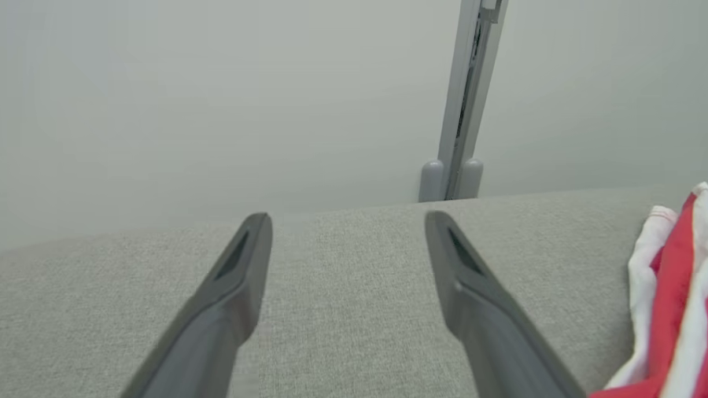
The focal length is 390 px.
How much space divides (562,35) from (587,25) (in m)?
0.04

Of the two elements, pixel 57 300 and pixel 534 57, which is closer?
pixel 57 300

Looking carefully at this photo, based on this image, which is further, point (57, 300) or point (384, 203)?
point (384, 203)

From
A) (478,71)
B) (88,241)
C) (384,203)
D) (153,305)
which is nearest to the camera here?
(153,305)

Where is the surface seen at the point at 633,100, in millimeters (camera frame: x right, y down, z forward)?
(491, -174, 660)

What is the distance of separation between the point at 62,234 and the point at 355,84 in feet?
1.87

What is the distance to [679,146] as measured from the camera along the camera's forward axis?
72.9 cm

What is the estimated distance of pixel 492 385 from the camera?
0.219 ft

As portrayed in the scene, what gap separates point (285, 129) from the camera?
615mm

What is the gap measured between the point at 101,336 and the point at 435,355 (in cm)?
20.7

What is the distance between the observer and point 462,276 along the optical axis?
81mm

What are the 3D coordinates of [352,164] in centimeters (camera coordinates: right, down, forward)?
(-0.3, -5.9, 66.9)

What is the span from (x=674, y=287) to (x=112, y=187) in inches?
28.44

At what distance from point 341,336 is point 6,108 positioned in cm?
60.9

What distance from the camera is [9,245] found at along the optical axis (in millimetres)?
666

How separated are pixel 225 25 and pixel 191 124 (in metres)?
0.16

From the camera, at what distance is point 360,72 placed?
1.903 ft

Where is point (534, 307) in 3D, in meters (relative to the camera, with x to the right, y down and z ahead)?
(0.119, 0.072, 0.252)

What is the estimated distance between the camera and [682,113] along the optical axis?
68.6 centimetres

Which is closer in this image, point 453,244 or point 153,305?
point 453,244

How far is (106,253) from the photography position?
0.31m

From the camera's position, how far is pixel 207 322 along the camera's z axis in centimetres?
7.0

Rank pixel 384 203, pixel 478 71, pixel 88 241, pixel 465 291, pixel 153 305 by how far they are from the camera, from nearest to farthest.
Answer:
pixel 465 291 → pixel 153 305 → pixel 88 241 → pixel 478 71 → pixel 384 203
